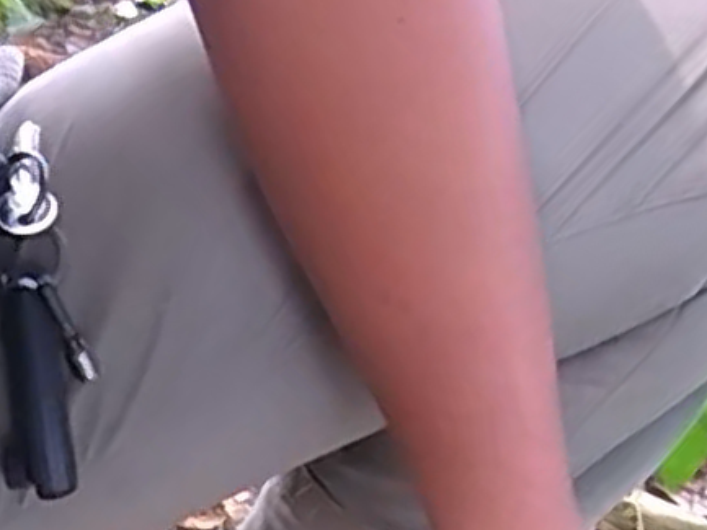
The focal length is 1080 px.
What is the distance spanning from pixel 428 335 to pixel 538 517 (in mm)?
60

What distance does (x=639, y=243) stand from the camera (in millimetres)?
349

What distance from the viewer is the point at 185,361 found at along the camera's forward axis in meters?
0.363

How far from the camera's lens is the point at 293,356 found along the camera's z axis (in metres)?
0.365

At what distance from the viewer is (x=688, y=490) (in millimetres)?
840

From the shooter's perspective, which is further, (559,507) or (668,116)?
(668,116)

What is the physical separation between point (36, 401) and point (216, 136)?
0.104 metres

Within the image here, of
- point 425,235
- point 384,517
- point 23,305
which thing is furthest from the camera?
point 384,517

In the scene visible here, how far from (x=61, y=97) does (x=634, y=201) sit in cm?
19.9

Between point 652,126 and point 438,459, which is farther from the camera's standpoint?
point 652,126

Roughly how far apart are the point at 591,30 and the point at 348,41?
4.27 inches

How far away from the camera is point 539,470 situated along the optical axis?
11.91 inches

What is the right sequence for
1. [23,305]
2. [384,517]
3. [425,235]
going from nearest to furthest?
1. [425,235]
2. [23,305]
3. [384,517]

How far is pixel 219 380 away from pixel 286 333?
0.029 m

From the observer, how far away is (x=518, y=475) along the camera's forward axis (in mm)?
299

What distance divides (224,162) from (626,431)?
19.3 centimetres

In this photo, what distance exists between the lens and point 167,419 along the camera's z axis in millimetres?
367

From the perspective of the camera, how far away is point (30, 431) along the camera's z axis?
34.0cm

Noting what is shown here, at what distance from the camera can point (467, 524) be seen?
0.305m

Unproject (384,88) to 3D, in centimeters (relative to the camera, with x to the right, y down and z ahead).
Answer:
(0.8, -4.6, 28.4)

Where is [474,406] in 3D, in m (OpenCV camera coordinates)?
(0.033, 0.039, 0.295)

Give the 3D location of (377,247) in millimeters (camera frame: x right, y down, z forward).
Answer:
(7, -5, 295)

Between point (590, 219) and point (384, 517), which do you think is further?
point (384, 517)
